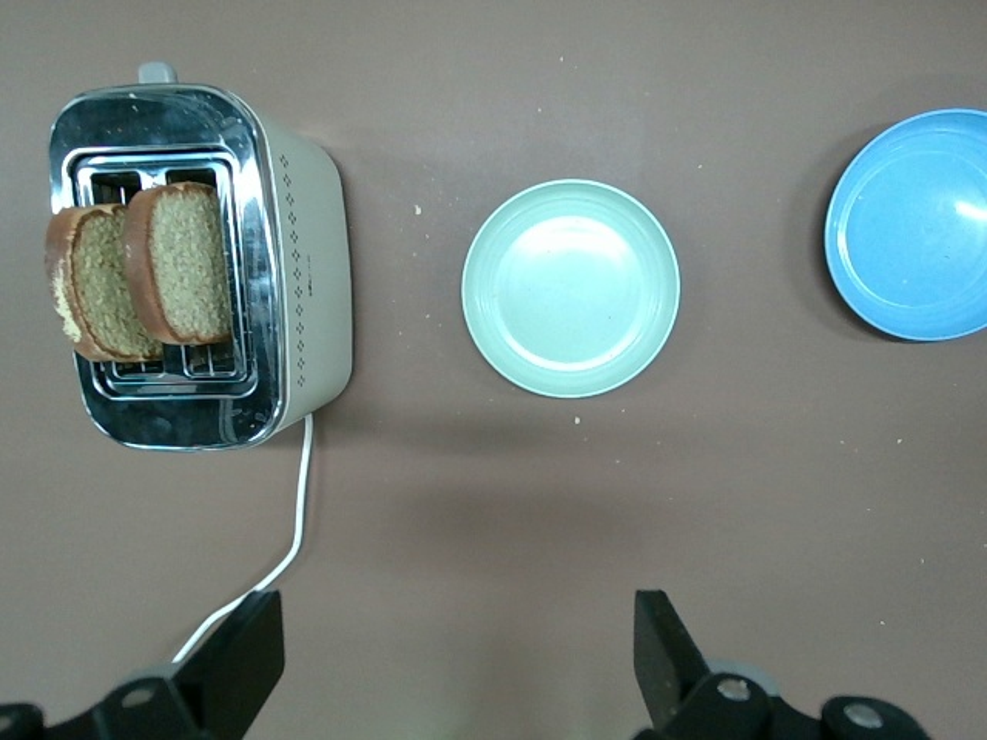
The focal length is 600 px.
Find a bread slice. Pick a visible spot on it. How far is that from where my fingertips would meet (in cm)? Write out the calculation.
Where the fingertips would meet: at (461, 602), depth: about 16.4 cm
Bread slice: at (84, 242), depth: about 37.1 cm
Ahead = object depth - fingertip depth = 37.1 - 16.4 = 20.7 cm
Right of the fingertips: about -25.0 cm
Down from the fingertips: about -14.6 cm
Straight-line distance = sqrt(ahead^2 + right^2 + down^2) = sqrt(20.7^2 + (-25.0)^2 + (-14.6)^2) = 35.6 cm
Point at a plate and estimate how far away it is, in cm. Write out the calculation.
Location: (571, 273)
Edges: (461, 289), (679, 289)
Apparent span = 679 - 461 = 218 px
Real span: about 19.9 cm
Distance from the camera = focal length * real span / apparent span = 600 * 19.9 / 218 = 54.8 cm
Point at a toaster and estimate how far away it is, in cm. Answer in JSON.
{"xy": [151, 131], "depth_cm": 38.8}
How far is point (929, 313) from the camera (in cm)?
54.1
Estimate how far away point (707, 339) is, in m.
0.571
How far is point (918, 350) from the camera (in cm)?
55.9
